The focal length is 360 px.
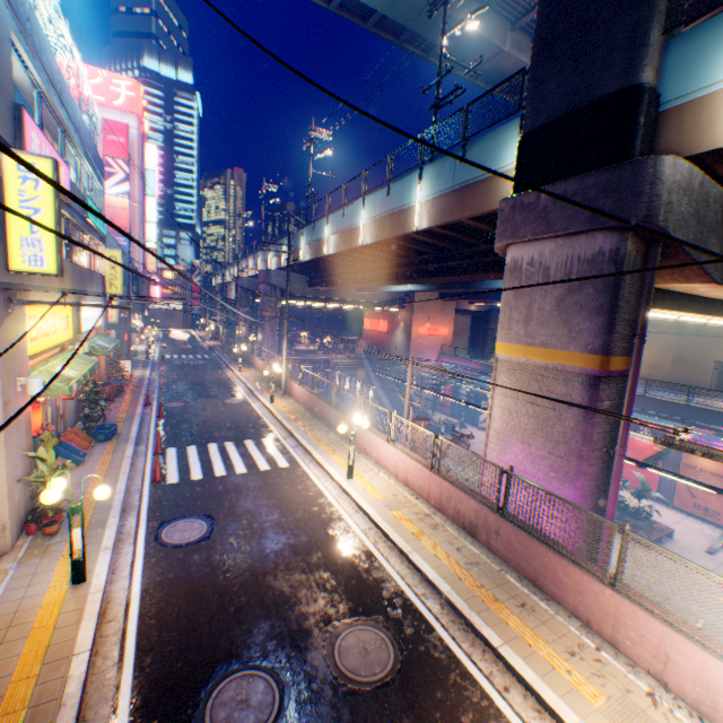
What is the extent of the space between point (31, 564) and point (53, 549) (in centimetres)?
49

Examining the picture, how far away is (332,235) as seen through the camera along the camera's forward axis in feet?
76.3

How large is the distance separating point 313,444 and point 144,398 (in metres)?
11.8

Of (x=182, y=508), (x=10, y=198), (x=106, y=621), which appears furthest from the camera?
(x=182, y=508)

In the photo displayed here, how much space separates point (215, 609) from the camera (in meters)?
7.04

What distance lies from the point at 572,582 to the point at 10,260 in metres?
13.4

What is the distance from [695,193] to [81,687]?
14375 millimetres

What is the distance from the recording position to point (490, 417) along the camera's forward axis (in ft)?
36.6

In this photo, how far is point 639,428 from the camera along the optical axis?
2625cm

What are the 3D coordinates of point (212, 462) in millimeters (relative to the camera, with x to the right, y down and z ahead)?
(-5538, 3769, 13477)

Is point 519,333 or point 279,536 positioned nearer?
point 279,536

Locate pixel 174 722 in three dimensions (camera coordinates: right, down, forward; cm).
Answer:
(-264, 510, 511)

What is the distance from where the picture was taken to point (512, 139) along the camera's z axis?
439 inches

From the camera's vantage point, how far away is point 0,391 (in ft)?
24.4

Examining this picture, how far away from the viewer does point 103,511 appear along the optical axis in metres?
9.62

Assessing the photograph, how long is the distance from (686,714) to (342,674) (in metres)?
5.25

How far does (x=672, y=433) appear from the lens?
5.11m

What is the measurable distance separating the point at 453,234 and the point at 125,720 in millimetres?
16325

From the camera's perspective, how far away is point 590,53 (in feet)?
27.7

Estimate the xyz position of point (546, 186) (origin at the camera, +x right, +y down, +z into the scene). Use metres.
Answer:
(4.75, -4.48, 9.29)

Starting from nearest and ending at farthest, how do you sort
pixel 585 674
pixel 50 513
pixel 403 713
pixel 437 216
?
pixel 403 713 → pixel 585 674 → pixel 50 513 → pixel 437 216

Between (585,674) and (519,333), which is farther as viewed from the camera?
(519,333)
